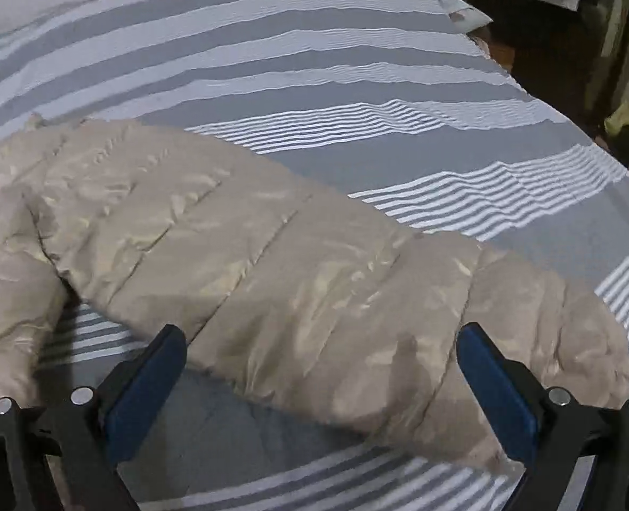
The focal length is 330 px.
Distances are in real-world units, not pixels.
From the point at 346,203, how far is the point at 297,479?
19.1cm

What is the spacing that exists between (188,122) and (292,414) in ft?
1.156

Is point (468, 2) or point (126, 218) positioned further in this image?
point (468, 2)

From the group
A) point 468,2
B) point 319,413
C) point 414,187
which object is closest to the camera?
point 319,413

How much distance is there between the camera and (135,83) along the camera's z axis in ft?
1.548

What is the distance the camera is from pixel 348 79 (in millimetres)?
447

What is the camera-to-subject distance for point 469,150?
321 mm

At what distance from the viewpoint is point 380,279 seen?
20.2 cm

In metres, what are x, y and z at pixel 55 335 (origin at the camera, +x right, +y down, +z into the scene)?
(-0.180, 0.060, 0.172)

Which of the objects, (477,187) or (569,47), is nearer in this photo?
(477,187)

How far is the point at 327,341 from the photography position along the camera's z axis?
0.566 feet

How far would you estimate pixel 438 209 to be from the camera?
0.865 ft

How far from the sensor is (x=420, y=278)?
0.202 m

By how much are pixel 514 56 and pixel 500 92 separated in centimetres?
129.3

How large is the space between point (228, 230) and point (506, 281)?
190 mm

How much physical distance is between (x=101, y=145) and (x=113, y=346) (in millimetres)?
201

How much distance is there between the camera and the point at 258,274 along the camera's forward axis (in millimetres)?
198

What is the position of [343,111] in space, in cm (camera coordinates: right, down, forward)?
(3.5, -17.5, 37.3)

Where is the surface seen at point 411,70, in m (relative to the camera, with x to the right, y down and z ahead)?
(0.171, -0.322, 0.495)

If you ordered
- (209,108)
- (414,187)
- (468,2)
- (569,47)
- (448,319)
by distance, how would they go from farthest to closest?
(468,2)
(569,47)
(209,108)
(414,187)
(448,319)

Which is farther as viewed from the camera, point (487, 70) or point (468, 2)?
point (468, 2)

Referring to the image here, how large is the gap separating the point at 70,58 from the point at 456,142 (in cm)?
81.0

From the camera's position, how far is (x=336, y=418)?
0.479ft
